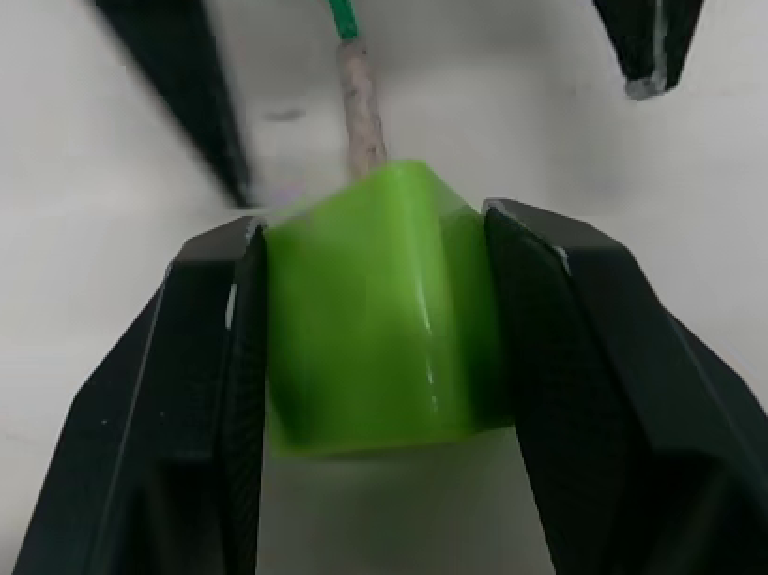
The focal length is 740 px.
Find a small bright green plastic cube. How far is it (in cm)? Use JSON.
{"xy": [387, 356], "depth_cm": 7.9}
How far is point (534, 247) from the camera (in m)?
0.080
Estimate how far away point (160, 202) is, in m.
0.108
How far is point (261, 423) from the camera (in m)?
0.082
